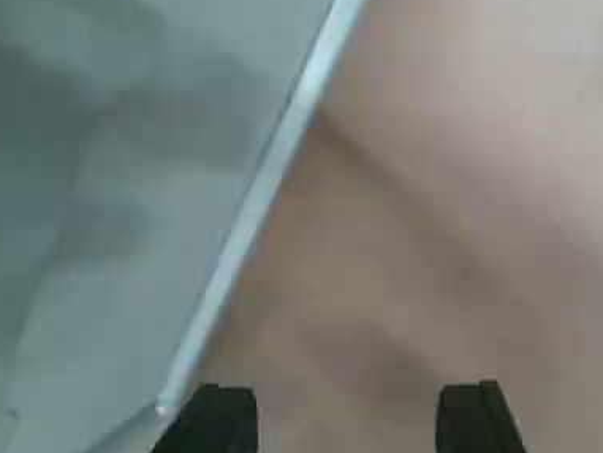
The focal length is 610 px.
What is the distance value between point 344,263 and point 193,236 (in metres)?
0.08

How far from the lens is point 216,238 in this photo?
1.027 ft

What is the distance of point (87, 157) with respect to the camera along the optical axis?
19.1 centimetres

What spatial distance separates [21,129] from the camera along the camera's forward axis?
163mm

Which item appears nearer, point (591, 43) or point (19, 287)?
point (19, 287)

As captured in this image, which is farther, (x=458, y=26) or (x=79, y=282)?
(x=458, y=26)

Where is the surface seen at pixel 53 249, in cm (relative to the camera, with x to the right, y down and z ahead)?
(-7.6, 0.7, 20.2)

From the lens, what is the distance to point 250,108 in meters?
0.27

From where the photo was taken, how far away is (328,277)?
328 millimetres

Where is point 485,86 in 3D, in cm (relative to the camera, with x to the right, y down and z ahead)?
(8.6, -6.6, 27.9)

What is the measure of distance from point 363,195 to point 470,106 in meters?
0.07

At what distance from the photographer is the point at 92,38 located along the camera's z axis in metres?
0.17

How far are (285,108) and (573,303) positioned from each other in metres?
0.17

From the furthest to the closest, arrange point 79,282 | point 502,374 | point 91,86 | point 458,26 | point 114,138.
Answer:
point 502,374 → point 458,26 → point 79,282 → point 114,138 → point 91,86

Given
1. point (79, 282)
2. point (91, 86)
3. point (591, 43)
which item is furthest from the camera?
point (591, 43)

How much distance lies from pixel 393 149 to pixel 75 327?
161mm

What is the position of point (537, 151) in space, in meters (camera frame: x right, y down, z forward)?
(0.111, -0.035, 0.275)

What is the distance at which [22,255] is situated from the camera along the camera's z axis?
19.2 cm

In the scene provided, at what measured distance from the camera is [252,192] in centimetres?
31.9

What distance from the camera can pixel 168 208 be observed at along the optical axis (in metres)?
0.25

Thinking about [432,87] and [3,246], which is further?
[432,87]

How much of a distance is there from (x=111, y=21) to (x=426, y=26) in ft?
0.54

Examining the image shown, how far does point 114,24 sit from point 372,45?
156 millimetres
